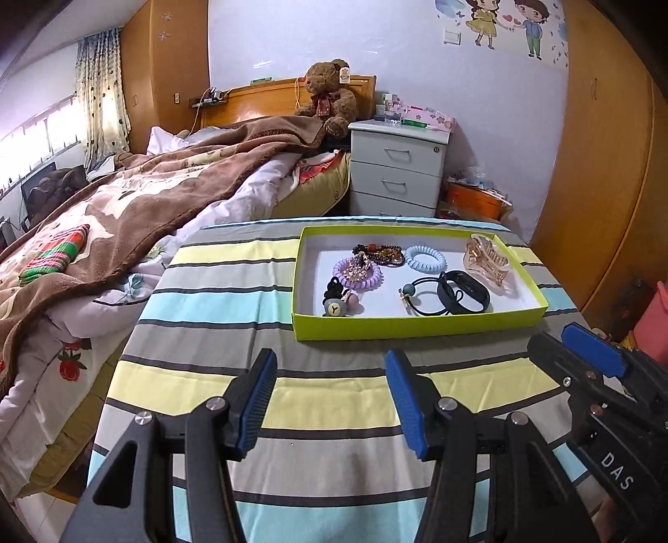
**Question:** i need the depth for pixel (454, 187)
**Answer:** 1062 millimetres

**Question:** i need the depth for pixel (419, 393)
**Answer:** 83 millimetres

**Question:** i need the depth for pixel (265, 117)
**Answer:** 1400 millimetres

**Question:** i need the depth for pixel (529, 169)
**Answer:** 960 millimetres

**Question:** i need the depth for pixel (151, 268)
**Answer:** 419 millimetres

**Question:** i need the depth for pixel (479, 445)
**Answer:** 60 millimetres

